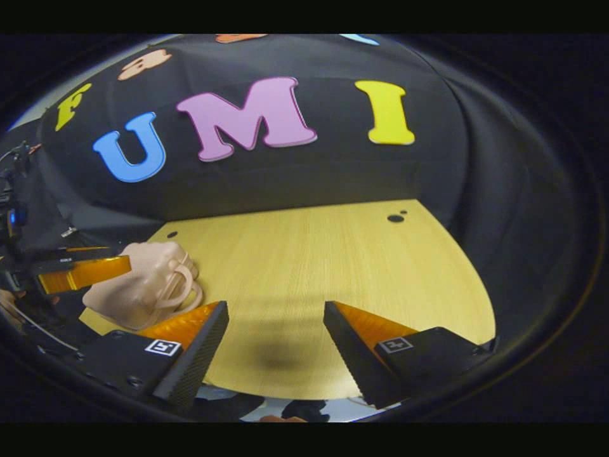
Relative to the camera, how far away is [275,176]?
24.32 inches

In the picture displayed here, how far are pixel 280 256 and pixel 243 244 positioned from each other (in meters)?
0.141

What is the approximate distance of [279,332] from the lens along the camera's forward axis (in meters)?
0.312

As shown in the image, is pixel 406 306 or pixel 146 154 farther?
pixel 146 154

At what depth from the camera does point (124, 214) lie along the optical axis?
0.570m

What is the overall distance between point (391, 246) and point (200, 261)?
1.841ft

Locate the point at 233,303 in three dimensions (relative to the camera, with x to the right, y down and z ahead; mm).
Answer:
(-159, 194, 388)

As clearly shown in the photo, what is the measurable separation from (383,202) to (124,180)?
3.398 ft

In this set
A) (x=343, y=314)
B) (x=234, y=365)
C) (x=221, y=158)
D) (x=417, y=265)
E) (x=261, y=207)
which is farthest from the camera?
(x=261, y=207)

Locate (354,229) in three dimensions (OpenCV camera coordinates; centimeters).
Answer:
(15.2, 0.1, 57.0)

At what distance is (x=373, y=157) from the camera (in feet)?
1.859

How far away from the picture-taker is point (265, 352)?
0.272 metres

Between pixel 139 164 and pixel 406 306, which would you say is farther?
pixel 139 164

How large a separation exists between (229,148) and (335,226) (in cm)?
43.2

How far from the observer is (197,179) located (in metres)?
0.590

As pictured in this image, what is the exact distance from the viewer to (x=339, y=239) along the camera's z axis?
540 mm

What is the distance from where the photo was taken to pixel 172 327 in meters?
0.080
